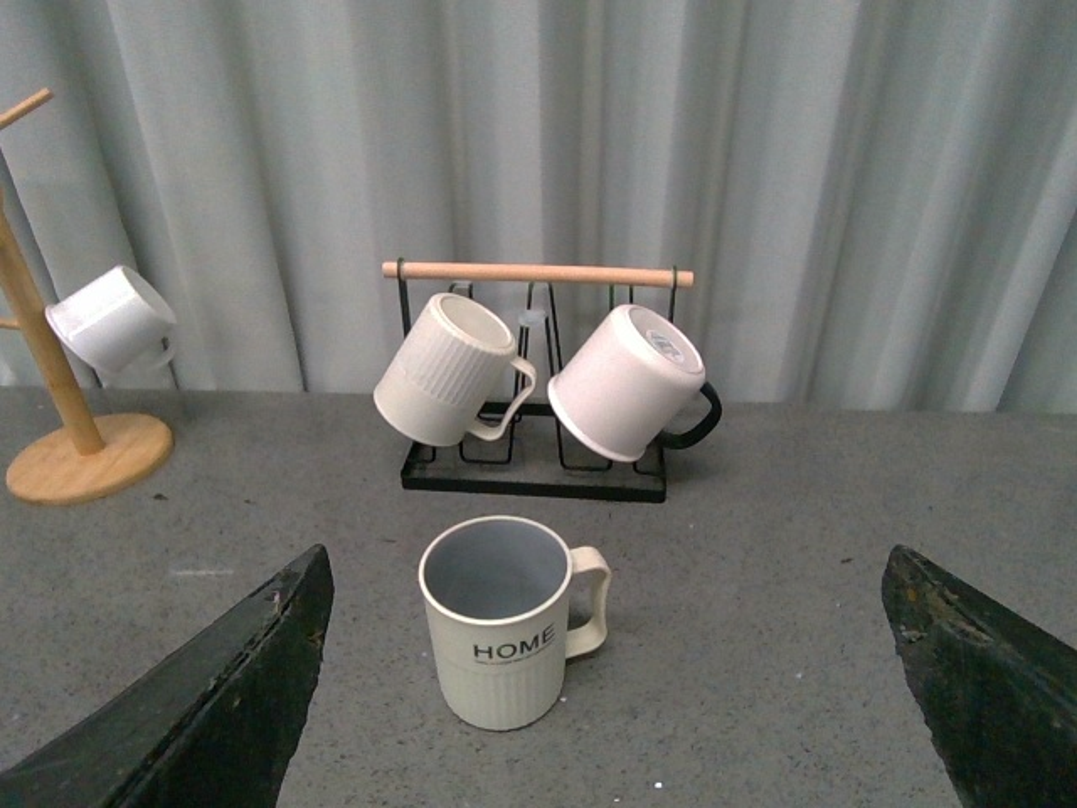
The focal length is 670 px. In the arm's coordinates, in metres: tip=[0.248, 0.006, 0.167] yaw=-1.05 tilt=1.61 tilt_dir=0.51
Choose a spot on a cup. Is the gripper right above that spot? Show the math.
Cup: at (502, 621)
Going straight down, the gripper lands: below the image
Gap right in the image ≈ -0.032 m
Gap up in the image ≈ 0.169 m
Image right, in the arm's axes = (cos(yaw), sin(yaw)) = (cos(-1.05), sin(-1.05)) = (0.498, -0.867)
Image up, in the arm's axes = (-sin(yaw), cos(yaw)) = (0.867, 0.498)
Move = gap right * image right + gap up * image up = -0.032 * (0.498, -0.867) + 0.169 * (0.867, 0.498) = (0.131, 0.112) m
Goal = tip + move = (0.248, 0.006) + (0.131, 0.112) = (0.379, 0.118) m
Distance to move = sqrt(0.131^2 + 0.112^2) = 0.172 m
Lined up (within 0.02 m)? 0.172 >= 0.02, so no
